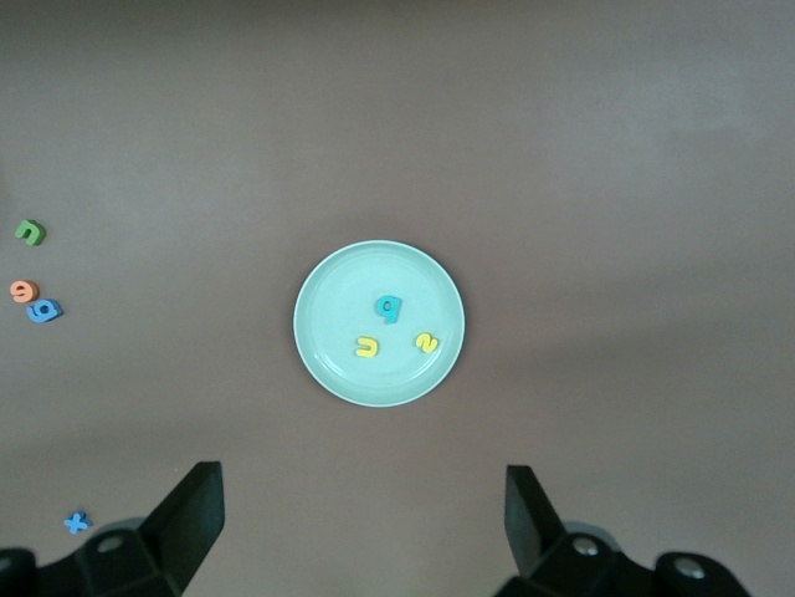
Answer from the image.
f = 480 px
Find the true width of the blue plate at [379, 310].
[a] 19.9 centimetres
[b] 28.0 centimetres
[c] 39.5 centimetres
[a]
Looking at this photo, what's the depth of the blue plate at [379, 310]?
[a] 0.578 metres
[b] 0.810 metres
[a]
